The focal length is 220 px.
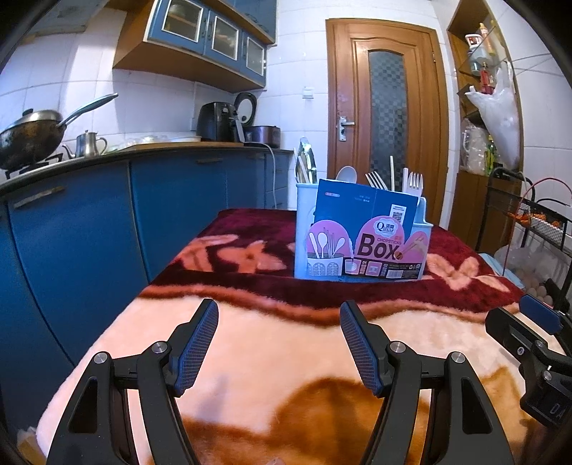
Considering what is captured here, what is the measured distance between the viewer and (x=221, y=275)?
0.877 ft

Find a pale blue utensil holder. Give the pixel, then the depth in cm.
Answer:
(361, 233), 23.6 cm

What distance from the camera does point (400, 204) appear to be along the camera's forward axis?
0.220 m

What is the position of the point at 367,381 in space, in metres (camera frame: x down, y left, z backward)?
(0.054, -0.034, -0.070)

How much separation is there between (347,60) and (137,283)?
174.8cm

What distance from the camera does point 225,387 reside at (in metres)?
0.127

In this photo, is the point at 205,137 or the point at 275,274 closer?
the point at 275,274

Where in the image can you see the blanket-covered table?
[272, 343]

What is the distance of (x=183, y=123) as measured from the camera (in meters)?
1.139

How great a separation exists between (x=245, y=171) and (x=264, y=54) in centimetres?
112.6

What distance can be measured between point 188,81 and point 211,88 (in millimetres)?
234

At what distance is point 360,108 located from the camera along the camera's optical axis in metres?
1.209

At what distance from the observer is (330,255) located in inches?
9.93

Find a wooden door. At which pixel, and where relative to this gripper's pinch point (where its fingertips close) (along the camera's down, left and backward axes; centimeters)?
[386,118], offset (-87.6, -70.2, -104.2)

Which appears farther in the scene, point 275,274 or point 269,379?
point 275,274

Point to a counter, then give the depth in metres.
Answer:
(107,157), 0.393 metres

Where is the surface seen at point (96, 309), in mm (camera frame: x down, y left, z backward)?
(181, 515, -435)

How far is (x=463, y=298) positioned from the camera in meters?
0.206

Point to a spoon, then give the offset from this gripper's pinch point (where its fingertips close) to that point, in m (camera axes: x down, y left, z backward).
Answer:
[347, 175], offset (-0.127, -0.089, -0.147)

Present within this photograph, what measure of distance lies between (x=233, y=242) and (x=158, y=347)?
298 mm

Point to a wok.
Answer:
(29, 136)

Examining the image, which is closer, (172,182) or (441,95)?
(172,182)

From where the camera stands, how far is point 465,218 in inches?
34.98
